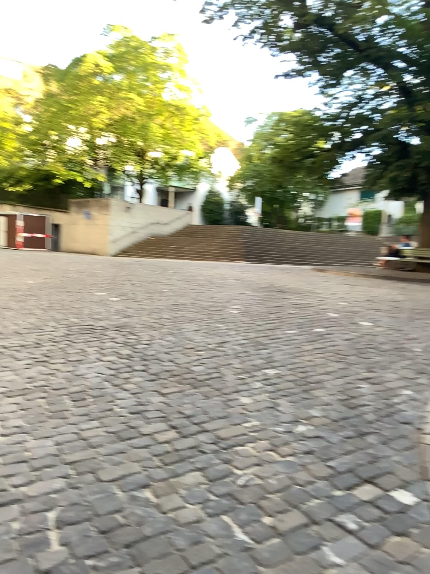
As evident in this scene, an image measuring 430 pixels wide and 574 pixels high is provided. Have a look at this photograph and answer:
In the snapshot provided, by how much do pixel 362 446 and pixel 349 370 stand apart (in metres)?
1.52

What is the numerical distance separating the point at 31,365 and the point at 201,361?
1.55 meters

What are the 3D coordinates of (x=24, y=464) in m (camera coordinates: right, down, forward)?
(-1.03, 1.00, 2.58)

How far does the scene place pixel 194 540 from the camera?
2.07 meters

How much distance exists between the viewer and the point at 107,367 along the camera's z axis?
14.0ft

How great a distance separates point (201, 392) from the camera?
3822 millimetres

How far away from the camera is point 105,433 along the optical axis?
9.90 ft

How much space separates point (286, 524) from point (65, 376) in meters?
2.38

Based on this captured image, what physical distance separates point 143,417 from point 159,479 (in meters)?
0.81

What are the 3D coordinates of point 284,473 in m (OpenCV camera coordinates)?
(0.40, 1.09, 2.69)

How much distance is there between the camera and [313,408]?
11.9 ft

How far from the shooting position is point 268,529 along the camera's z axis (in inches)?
86.3

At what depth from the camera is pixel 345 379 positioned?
428cm

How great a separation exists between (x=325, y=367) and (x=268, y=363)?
1.76 feet

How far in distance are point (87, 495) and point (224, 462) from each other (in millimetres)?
805

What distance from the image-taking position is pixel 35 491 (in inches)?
92.4

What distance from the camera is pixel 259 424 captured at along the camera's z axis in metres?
3.31

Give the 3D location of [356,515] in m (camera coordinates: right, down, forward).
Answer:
(0.70, 1.16, 2.34)
